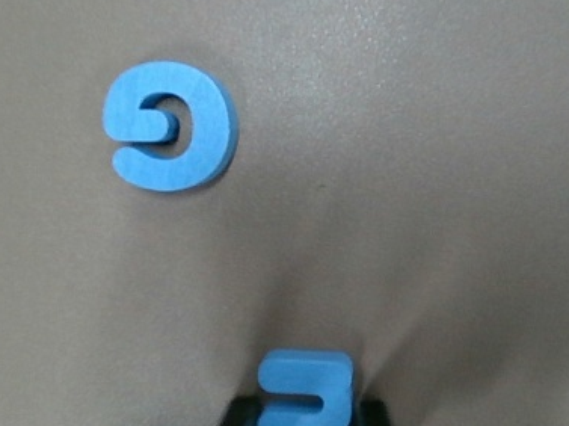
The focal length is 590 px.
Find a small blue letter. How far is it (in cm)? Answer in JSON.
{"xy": [133, 121], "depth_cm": 14.1}
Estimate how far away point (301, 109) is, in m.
0.144
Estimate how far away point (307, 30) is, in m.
0.141
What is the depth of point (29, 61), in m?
0.141
